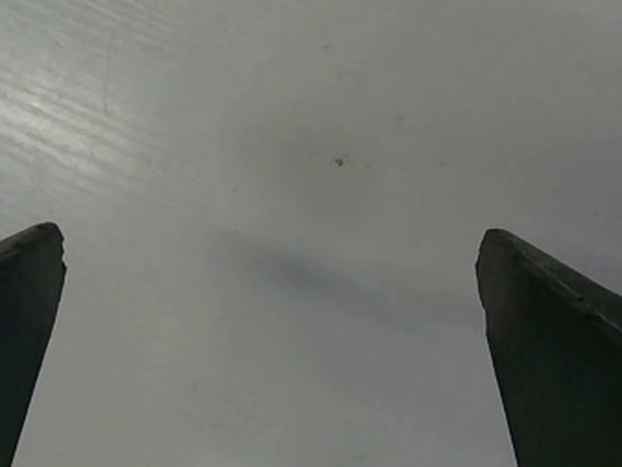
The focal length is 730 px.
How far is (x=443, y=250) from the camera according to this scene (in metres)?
0.219

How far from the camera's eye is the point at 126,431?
0.797ft

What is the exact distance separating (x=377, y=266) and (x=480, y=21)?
0.255 feet

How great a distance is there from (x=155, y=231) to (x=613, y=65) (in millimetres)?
141

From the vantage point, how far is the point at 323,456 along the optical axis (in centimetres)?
24.2

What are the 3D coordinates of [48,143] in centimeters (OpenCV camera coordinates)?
(-7.9, -2.7, 21.5)

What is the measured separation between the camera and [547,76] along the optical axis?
202mm

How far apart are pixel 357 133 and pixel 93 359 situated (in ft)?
0.364

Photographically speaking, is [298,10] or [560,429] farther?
[298,10]

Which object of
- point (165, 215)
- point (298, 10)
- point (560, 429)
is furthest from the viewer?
point (165, 215)

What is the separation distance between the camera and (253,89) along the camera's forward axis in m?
0.207

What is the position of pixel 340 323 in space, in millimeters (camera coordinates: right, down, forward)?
(9, 27, 228)

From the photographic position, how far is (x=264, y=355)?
232mm

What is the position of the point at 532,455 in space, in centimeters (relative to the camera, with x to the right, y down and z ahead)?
(3.5, 3.5, 12.0)

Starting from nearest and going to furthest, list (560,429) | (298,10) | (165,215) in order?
(560,429) < (298,10) < (165,215)

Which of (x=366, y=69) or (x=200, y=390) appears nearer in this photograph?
(x=366, y=69)

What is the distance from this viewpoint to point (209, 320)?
23.0 cm

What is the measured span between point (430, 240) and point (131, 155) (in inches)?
3.65

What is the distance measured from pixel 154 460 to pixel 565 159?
0.161 m

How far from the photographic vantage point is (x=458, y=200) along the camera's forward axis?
0.702ft

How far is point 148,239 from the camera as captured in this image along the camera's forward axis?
0.223m

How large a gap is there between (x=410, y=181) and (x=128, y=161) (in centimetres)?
8.4

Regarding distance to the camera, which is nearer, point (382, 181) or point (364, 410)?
point (382, 181)
